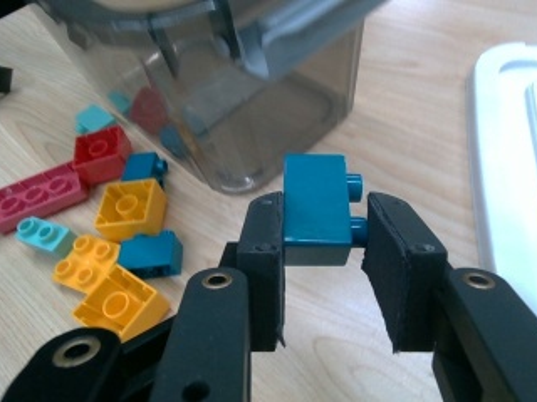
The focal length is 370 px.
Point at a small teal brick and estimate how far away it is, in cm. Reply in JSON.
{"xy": [41, 233], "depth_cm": 20.8}
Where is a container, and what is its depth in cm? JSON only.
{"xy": [227, 72], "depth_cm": 14.7}
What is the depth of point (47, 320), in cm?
20.0
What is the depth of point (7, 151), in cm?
28.9
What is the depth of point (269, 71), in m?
0.13
